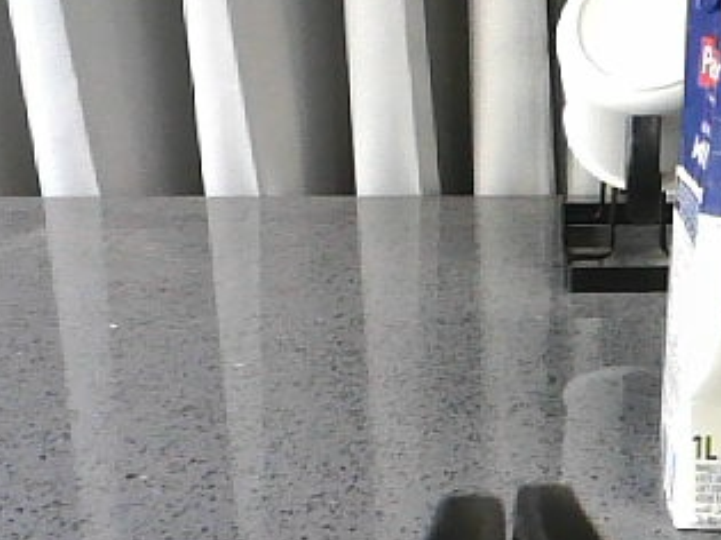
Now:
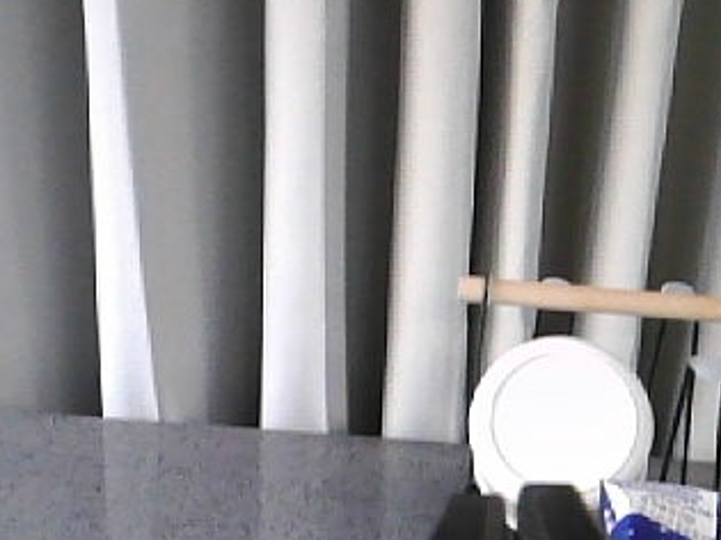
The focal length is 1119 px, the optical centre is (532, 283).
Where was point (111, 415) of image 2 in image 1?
[212, 193]
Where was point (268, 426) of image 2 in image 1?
[365, 190]
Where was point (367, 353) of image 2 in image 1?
[453, 109]
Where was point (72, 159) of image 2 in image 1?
out of view
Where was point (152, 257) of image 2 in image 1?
[239, 13]
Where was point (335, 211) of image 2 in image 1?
out of view
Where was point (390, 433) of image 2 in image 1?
[482, 190]
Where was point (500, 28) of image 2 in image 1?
out of view
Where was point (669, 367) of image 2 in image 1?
out of view
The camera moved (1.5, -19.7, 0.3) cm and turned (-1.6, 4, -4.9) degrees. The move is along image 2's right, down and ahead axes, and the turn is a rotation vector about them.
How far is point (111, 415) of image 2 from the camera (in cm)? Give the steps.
Match in image 1: (212, 193)
Lens distortion: small
Corrected for the turn = (212, 193) rotated by (1.6, -4, 4.9) degrees = (135, 128)
Shift in y = 128 − 415 = -287 px
Pixels from centre = 128 − 283 = -155 px
Depth = (focal length × move down − pixels from centre × move ahead) ÷ shift = (1119 × (-19.7) − (-155) × 0.3) ÷ (-287) = (-22044.3 − (-46.5)) ÷ (-287) = -21997.8 ÷ (-287) = 76.6 cm
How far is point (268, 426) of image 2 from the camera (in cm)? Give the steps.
Match in image 1: (365, 190)
Lens distortion: small
Corrected for the turn = (365, 190) rotated by (1.6, -4, 4.9) degrees = (294, 140)
Shift in y = 140 − 426 = -286 px
Pixels from centre = 140 − 283 = -143 px
Depth = (focal length × move down − pixels from centre × move ahead) ÷ shift = (1119 × (-19.7) − (-143) × 0.3) ÷ (-286) = (-22044.3 − (-42.9)) ÷ (-286) = -22001.4 ÷ (-286) = 76.9 cm
